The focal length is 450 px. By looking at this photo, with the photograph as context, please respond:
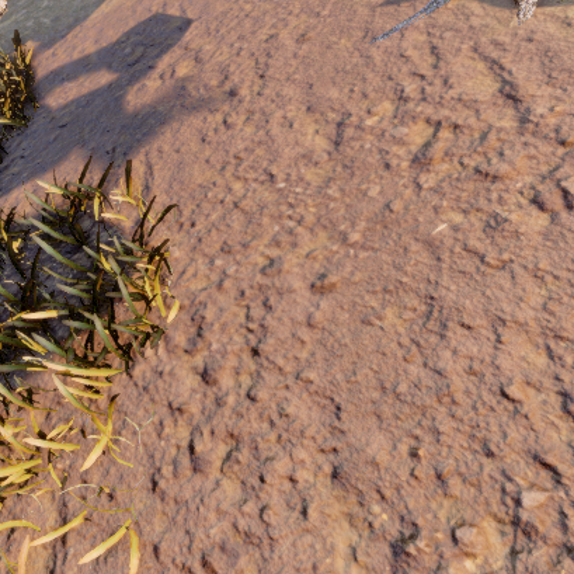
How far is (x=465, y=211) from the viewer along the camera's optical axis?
4.81 meters

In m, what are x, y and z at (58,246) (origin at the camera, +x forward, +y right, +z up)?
(6.60, -3.48, 0.62)

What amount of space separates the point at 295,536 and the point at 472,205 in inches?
142

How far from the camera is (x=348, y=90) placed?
6.55 meters

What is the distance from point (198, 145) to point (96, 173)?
1929 millimetres

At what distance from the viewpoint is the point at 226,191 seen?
6.15 metres

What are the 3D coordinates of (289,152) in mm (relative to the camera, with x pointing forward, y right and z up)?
(6210, 23, 1857)

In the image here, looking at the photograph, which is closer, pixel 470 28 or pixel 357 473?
pixel 357 473

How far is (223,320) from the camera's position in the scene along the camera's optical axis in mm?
4932

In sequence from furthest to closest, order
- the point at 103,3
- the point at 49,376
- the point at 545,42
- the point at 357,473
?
the point at 103,3
the point at 545,42
the point at 49,376
the point at 357,473

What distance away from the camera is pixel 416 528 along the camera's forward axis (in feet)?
11.1

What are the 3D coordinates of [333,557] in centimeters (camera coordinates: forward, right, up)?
(340, 34, -204)

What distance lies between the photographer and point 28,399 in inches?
193

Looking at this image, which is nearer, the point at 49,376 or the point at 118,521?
the point at 118,521

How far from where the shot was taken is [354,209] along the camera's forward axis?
529 cm

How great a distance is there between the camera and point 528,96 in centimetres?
542

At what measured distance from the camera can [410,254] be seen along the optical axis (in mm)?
4720

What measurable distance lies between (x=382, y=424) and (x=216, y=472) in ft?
5.01

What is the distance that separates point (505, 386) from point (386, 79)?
4.58m

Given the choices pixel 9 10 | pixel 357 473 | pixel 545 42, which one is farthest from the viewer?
pixel 9 10

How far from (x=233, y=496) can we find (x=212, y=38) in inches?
327

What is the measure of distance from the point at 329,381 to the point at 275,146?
3631 millimetres

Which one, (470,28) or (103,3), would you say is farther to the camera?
(103,3)
